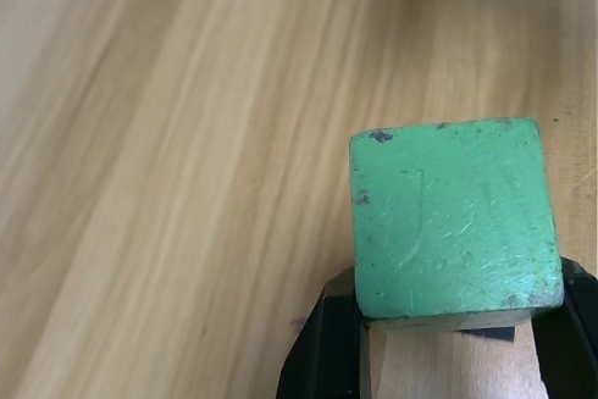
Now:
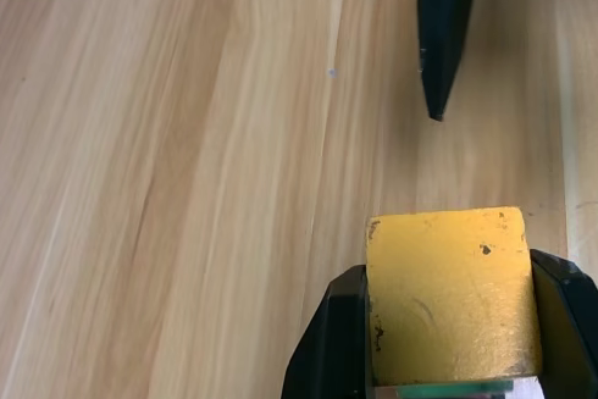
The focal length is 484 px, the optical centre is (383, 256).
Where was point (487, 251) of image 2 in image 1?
moved
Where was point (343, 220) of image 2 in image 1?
[339, 107]
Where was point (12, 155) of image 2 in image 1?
out of view
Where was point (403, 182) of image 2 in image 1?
[413, 74]
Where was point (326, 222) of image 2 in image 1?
[318, 108]
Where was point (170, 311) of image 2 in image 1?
[113, 188]
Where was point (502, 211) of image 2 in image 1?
moved
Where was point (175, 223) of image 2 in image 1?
[134, 89]
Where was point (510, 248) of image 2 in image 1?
moved
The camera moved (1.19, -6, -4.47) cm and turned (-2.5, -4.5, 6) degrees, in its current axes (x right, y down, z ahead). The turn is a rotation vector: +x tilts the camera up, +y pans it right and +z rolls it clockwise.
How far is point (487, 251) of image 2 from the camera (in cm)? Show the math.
Same point in image 1: it moved, so can't triangulate
Estimated depth ≈ 11.7 cm
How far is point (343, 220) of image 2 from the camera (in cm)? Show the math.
Same point in image 1: (339, 107)
Lens distortion: small
With the camera's turn undone = (339, 107) rotated by (2.5, 4.5, -6) degrees = (360, 88)
Disparity in y = 88 - 220 = -132 px
Pixels from centre = 88 - 256 = -168 px
Depth = (focal length · move down - pixels from centre · move ahead) / disparity = (484 · (-6) - (-168) · (-4.47)) / (-132) = (-2904 - 750.96) / (-132) = -3654.96 / (-132) = 27.7 cm
